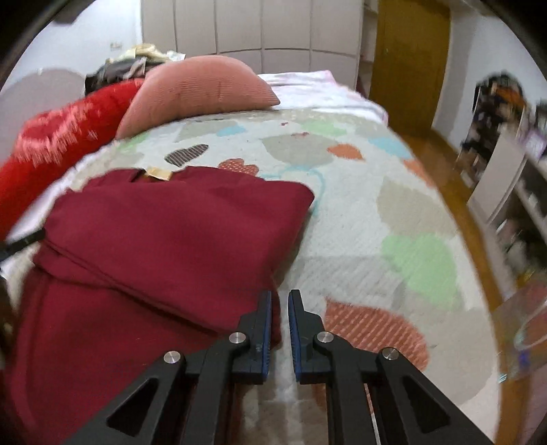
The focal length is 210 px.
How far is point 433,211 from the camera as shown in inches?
8.56

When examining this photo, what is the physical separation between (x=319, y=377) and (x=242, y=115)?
509 millimetres

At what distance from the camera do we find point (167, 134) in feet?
1.23

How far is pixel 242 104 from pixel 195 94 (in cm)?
11.9

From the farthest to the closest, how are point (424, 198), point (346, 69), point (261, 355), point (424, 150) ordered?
point (424, 150)
point (346, 69)
point (424, 198)
point (261, 355)

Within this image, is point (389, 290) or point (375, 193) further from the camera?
point (375, 193)

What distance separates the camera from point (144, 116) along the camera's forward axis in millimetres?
360

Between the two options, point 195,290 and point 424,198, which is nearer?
point 195,290

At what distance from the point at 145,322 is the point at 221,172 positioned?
19.0cm

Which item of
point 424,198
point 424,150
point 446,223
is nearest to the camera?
point 446,223

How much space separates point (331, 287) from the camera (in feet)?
0.52

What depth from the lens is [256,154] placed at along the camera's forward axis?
0.949 ft

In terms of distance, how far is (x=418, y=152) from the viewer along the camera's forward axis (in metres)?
1.59

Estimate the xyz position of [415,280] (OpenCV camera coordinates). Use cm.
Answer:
(12.6, 3.3, 15.7)

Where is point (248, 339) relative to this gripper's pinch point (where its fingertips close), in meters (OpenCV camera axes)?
(-0.011, 0.001, -0.053)

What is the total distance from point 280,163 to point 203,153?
0.13 metres

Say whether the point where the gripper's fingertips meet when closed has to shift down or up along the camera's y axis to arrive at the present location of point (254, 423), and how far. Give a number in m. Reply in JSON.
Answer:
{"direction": "down", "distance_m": 0.076}

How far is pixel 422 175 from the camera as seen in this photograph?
27.6 centimetres

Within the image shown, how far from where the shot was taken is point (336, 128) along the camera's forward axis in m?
0.36

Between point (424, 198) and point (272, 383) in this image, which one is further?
point (424, 198)

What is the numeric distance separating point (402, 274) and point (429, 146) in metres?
2.56

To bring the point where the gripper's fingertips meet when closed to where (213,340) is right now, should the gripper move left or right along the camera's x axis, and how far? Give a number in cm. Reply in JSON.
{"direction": "left", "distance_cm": 4.2}

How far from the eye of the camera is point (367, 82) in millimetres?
1763

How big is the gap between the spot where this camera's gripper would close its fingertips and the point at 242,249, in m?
0.04

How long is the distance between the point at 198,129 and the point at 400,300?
1.476 ft

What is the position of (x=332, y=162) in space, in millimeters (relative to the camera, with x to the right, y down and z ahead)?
(81, -112, 272)

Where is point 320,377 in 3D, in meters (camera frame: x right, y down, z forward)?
(0.016, 0.049, 0.064)
